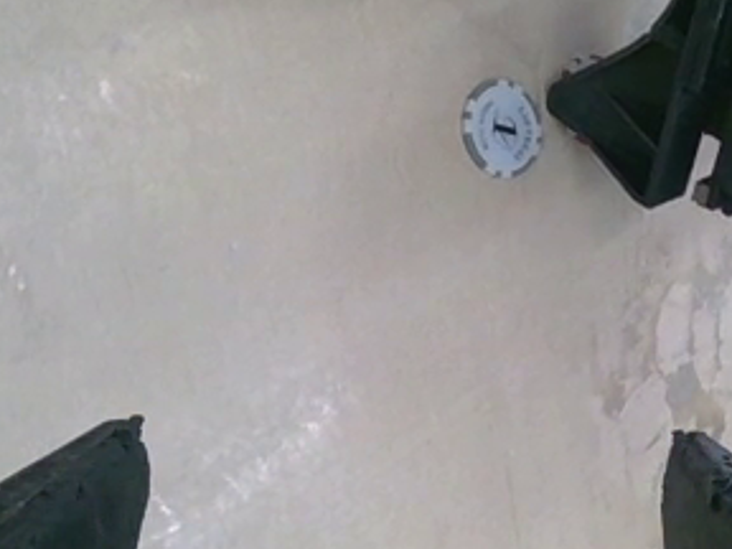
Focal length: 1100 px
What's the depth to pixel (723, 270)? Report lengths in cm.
Looking through the camera, pixel (723, 270) is about 51.8 cm away.
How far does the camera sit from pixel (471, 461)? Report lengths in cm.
Pixel (471, 461) has a depth from the camera of 43.2 cm.
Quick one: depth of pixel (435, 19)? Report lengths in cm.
Judging by eye, pixel (435, 19) is 42.6 cm from the camera.
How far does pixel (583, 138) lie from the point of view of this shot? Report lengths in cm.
Measured from the camera, pixel (583, 138) is 44.3 cm away.
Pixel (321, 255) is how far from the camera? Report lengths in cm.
In this image, the depth of pixel (321, 255) is roughly 39.6 cm.
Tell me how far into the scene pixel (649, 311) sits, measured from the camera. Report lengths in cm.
Measured from the camera, pixel (649, 311) is 48.9 cm away.
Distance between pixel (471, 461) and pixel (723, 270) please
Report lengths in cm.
Measured point to point, pixel (471, 461) and pixel (723, 270) are 17.5 cm apart.
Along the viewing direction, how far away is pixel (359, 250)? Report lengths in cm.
Seen from the camera, pixel (359, 250) lies at a depth of 40.6 cm.
